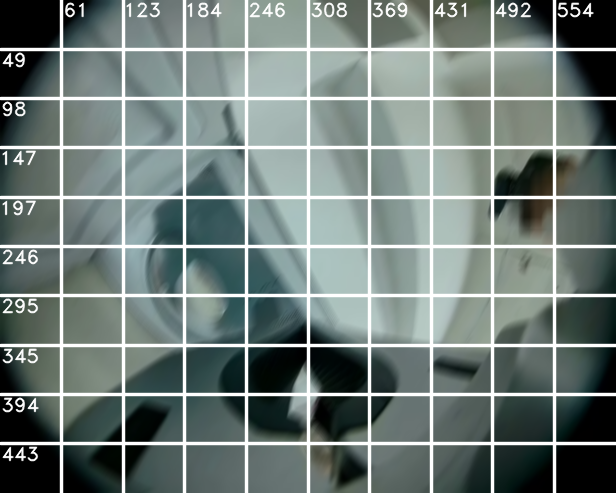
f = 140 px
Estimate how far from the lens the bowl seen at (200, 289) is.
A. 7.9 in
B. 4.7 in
A. 7.9 in
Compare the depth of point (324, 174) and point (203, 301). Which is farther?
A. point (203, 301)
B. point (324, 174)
B. point (324, 174)
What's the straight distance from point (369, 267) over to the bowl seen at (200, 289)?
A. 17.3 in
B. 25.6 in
B. 25.6 in
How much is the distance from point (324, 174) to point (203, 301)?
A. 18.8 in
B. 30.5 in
A. 18.8 in
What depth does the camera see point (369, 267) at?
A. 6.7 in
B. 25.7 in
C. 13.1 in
B. 25.7 in
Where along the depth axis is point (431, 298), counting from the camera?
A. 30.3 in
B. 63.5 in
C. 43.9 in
A. 30.3 in
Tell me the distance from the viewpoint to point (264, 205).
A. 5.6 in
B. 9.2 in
A. 5.6 in
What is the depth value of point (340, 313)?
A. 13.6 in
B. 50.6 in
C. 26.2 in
C. 26.2 in
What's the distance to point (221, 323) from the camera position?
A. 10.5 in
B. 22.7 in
A. 10.5 in
